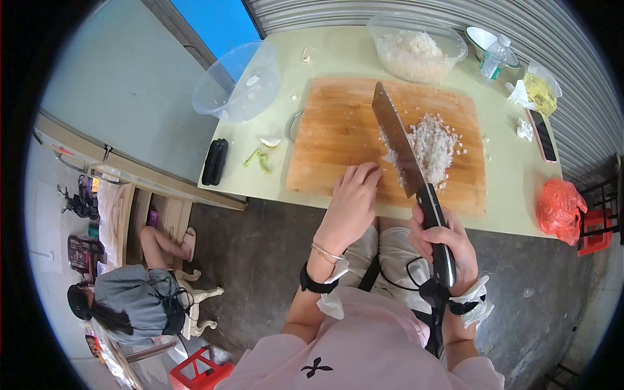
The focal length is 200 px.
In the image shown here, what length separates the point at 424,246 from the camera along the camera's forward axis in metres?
0.214

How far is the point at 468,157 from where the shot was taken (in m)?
0.310

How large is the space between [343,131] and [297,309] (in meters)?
0.327

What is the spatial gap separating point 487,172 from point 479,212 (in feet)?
0.298

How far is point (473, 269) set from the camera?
199 mm

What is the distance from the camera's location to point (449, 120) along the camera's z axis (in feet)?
1.076

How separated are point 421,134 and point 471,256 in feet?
0.773

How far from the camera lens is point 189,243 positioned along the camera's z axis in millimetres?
1190

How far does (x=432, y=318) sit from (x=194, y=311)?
1.175 meters

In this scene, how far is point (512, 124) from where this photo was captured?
315 mm

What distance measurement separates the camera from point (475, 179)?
0.986 ft

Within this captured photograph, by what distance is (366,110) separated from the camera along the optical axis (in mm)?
360

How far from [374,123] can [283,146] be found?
0.187m

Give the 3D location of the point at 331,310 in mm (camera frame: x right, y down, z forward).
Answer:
(3, 167, 270)

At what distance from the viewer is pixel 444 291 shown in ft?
0.782

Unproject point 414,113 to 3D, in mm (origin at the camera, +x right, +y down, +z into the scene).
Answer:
(170, -173, 343)

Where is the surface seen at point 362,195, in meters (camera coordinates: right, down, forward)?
(0.044, -0.006, 0.266)

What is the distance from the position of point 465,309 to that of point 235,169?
1.683ft
